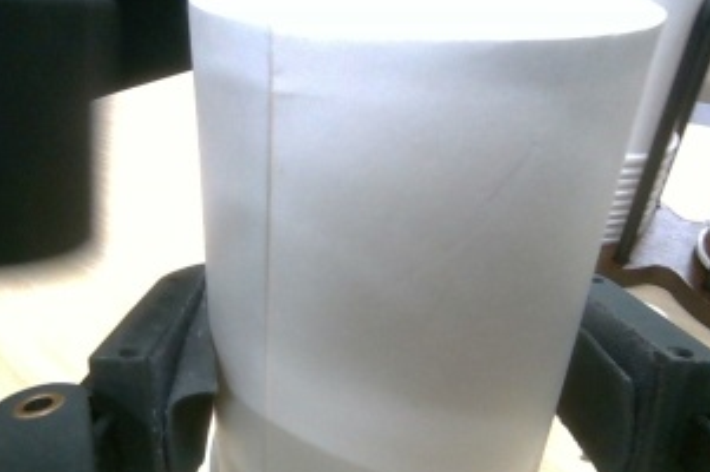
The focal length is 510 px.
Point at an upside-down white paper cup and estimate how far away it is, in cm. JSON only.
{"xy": [421, 251], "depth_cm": 5.3}
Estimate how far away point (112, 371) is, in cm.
6.5
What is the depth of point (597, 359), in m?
0.075
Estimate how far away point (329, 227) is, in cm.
5.4
